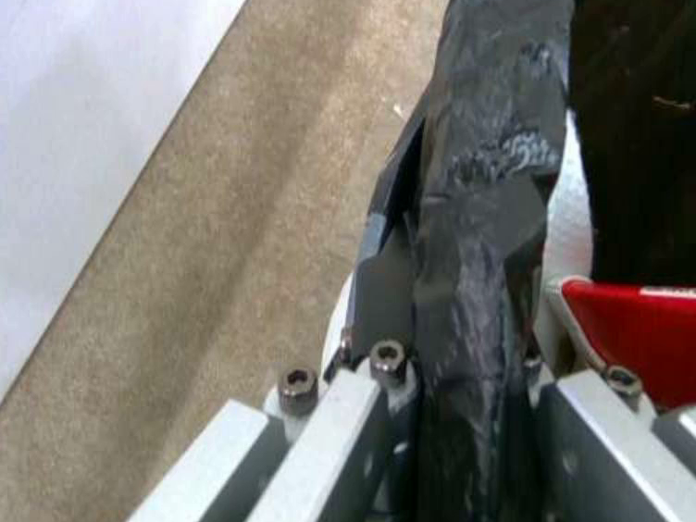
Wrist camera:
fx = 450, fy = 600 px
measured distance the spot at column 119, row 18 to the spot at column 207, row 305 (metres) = 0.21
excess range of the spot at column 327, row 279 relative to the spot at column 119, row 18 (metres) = 0.14
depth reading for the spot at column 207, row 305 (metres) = 0.48
